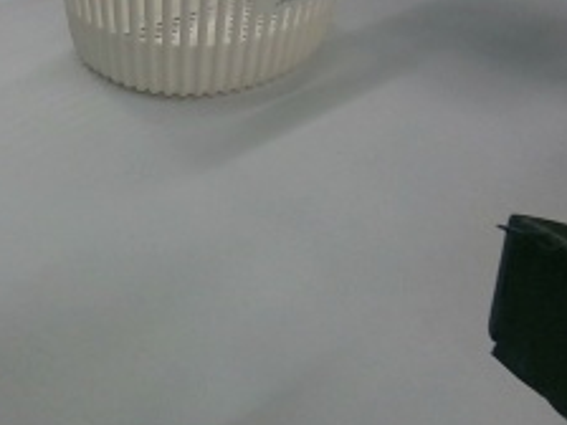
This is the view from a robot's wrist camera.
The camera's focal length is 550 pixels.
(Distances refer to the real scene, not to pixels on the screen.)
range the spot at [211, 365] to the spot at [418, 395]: 6.5 centimetres
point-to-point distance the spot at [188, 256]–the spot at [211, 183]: 4.2 centimetres
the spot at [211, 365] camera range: 17.6 centimetres
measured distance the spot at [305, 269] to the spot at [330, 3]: 13.9 centimetres
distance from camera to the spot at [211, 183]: 23.6 centimetres
